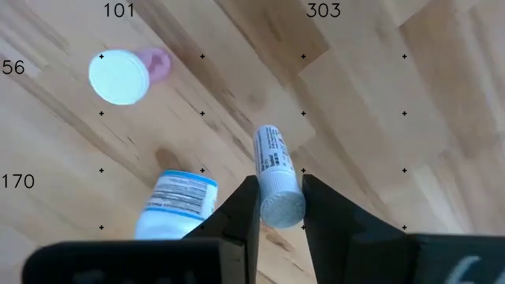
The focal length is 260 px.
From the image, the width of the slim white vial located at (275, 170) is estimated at 0.6 inches.
